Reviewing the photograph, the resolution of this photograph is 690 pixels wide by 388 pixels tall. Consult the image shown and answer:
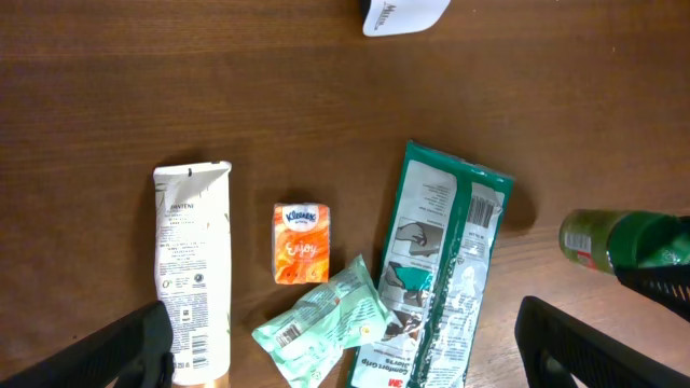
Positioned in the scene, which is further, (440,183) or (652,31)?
(652,31)

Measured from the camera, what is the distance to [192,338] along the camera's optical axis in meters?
0.29

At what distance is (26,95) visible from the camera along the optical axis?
0.30 m

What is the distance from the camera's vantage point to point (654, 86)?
1.626ft

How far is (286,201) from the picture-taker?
1.175ft

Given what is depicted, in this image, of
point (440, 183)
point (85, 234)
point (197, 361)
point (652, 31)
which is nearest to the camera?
point (197, 361)

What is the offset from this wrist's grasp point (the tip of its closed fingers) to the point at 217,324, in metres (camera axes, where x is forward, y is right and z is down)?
(0.205, -0.110, 0.078)

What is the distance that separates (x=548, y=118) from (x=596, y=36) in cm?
14.6

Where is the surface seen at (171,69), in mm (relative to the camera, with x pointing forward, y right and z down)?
(335, -168, -121)

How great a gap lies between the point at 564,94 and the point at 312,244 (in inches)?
15.11

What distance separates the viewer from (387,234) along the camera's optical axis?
0.38m

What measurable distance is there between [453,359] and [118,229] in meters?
0.37

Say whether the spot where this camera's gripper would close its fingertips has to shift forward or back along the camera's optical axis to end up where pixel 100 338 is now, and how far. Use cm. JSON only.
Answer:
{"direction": "back", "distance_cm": 2.5}

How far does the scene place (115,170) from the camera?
0.32 meters

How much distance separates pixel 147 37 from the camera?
33.0 cm

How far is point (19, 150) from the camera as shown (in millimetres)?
301

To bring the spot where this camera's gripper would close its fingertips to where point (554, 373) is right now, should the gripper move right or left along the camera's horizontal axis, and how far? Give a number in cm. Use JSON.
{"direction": "right", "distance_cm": 5.0}

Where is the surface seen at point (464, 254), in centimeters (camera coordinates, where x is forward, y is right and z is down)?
(38.8, 13.1, 6.7)

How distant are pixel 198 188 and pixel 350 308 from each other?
6.99 inches

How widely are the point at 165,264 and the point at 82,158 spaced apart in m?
0.13

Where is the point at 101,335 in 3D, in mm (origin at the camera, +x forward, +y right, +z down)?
(71, -50, 29)

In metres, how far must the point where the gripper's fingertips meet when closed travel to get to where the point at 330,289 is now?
0.25

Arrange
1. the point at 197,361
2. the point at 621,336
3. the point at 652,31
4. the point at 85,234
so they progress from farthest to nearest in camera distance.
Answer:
the point at 652,31 → the point at 621,336 → the point at 85,234 → the point at 197,361

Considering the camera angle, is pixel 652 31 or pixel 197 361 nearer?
pixel 197 361

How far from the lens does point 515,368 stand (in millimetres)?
421

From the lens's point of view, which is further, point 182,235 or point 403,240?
point 403,240

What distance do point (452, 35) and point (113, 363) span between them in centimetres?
44.6
